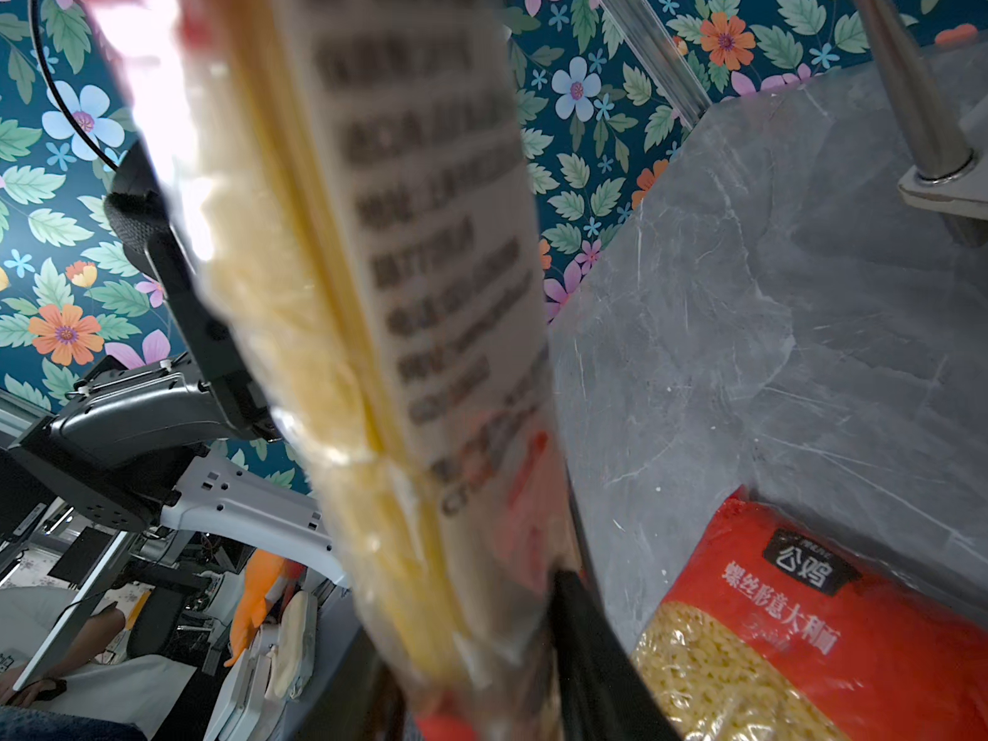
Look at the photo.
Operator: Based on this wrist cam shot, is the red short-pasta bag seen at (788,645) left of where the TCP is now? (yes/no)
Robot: No
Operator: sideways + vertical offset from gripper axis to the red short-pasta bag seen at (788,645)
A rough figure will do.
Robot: Shift 0.17 m right and 0.15 m down.
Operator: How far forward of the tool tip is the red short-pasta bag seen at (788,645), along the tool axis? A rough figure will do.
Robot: Still 0.08 m.
